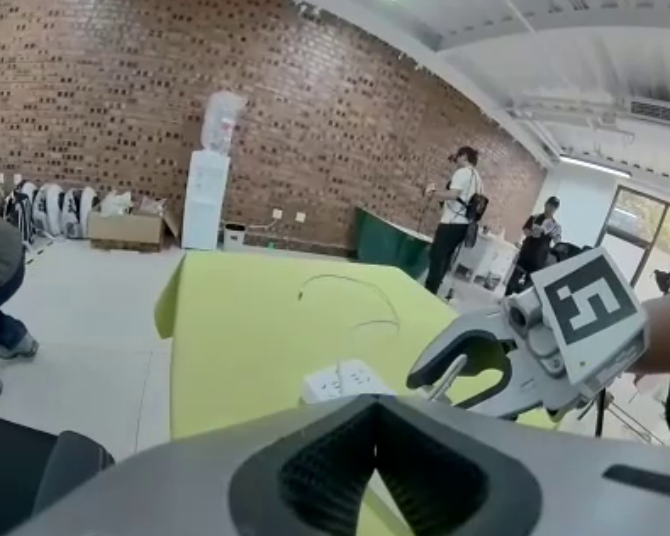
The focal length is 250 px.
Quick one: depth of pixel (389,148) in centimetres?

277 cm

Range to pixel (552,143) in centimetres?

301 cm

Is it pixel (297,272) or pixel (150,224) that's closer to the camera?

Pixel (297,272)

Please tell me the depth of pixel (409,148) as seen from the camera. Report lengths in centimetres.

285 cm

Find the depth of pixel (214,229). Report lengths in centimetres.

221 cm

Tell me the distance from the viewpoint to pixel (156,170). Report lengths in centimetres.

207 cm

